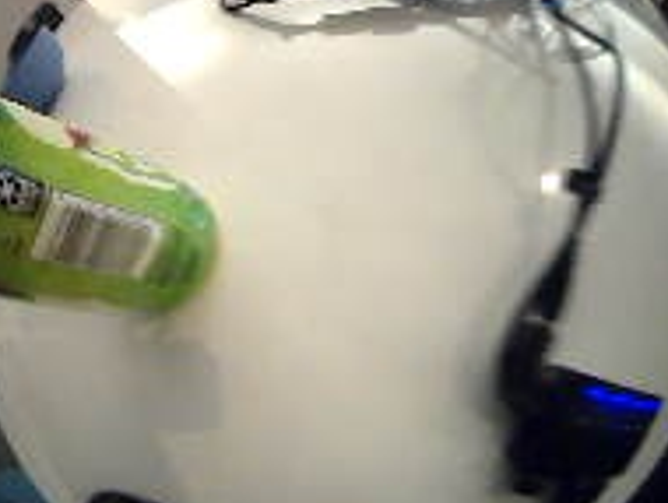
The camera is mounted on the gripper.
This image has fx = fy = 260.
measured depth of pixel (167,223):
7 cm
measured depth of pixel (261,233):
10 cm
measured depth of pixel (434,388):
9 cm
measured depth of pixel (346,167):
10 cm
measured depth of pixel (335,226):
10 cm
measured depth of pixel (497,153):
10 cm
